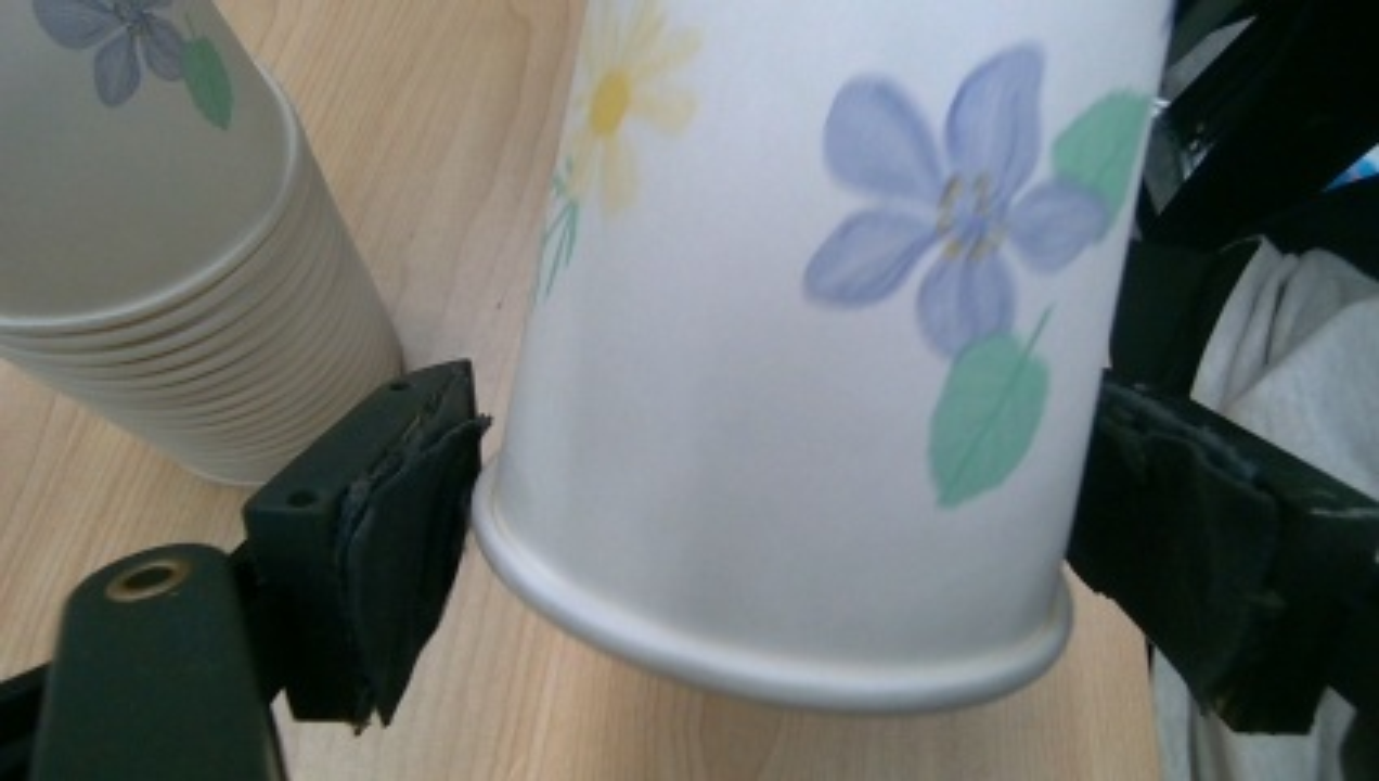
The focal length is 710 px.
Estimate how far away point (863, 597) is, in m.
0.062
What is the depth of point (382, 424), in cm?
8.0
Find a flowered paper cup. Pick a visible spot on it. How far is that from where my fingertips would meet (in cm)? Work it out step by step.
Where the fingertips would meet: pixel (749, 437), depth: about 11.4 cm
Flowered paper cup: pixel (772, 499), depth: about 6.0 cm
Forward = object depth - fingertip depth = 6.0 - 11.4 = -5.4 cm
Right of the fingertips: about -0.3 cm
Down from the fingertips: about 0.2 cm
Distance = sqrt(forward^2 + right^2 + down^2) = sqrt((-5.4)^2 + (-0.3)^2 + 0.2^2) = 5.4 cm
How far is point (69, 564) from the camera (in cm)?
18.8
